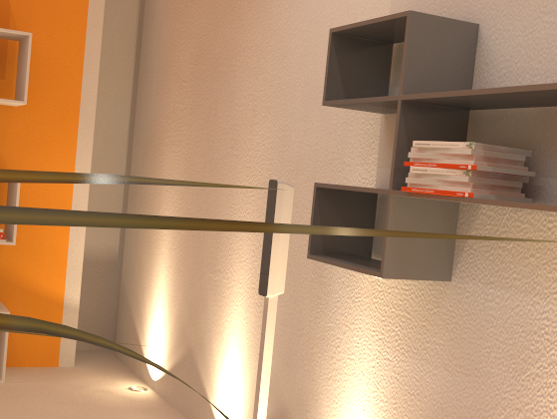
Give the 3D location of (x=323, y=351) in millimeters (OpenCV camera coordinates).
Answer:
(174, 551, 3420)

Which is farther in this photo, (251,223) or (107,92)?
(107,92)

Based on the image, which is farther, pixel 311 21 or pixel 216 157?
pixel 216 157

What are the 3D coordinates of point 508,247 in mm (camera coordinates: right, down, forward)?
(651, 109, 2506)

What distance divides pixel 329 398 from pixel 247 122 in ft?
4.88

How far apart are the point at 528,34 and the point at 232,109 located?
214 cm

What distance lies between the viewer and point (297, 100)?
3.78 m

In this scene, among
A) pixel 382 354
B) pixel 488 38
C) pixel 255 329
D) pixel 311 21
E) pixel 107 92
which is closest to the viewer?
pixel 488 38

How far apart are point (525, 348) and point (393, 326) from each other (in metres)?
0.65

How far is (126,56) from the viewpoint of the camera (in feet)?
20.1

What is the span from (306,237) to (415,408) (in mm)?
985

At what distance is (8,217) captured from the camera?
0.22 metres

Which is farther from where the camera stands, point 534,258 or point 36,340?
point 36,340

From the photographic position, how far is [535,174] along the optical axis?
95.6 inches

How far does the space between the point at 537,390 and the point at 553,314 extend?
0.69ft

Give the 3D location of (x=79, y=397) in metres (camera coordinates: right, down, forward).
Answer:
(-1.11, 1.05, 4.90)

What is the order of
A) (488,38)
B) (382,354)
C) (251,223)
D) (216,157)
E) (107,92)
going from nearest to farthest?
(251,223) < (488,38) < (382,354) < (216,157) < (107,92)

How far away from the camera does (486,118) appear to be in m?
2.64

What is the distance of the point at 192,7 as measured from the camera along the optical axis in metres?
5.08

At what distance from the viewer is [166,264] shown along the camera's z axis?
204 inches

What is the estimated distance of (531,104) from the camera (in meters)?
2.38

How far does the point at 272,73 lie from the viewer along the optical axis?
4.03 meters

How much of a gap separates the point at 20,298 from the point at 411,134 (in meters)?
3.53
